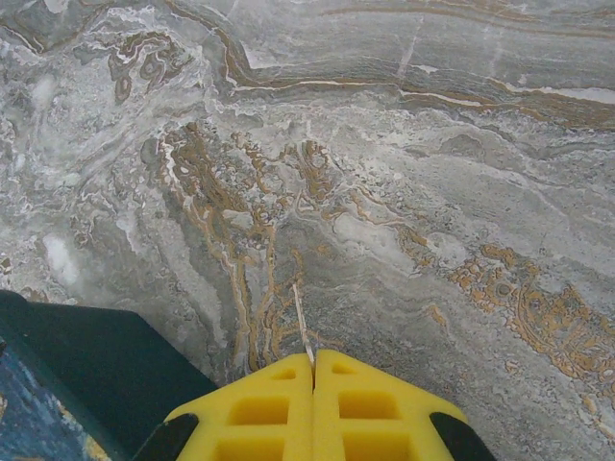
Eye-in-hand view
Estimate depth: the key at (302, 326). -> ~6.1 inches
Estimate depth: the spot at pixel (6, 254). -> ~7.8 inches
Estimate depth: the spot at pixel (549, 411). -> ~5.2 inches
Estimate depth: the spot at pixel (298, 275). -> ~6.5 inches
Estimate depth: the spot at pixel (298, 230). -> ~6.7 inches
